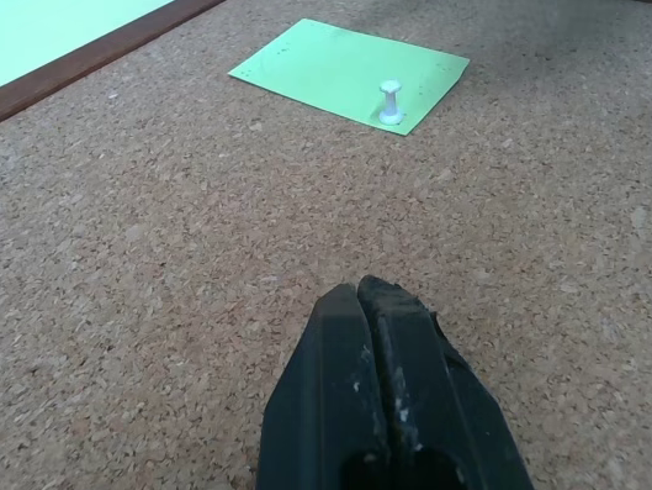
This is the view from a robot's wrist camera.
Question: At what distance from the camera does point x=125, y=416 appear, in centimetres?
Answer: Approximately 9.1 centimetres.

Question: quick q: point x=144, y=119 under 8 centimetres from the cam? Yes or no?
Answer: No.

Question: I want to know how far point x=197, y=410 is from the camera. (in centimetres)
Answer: Its depth is about 9.2 centimetres.

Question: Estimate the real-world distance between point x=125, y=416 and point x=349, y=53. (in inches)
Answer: approx 5.9 inches

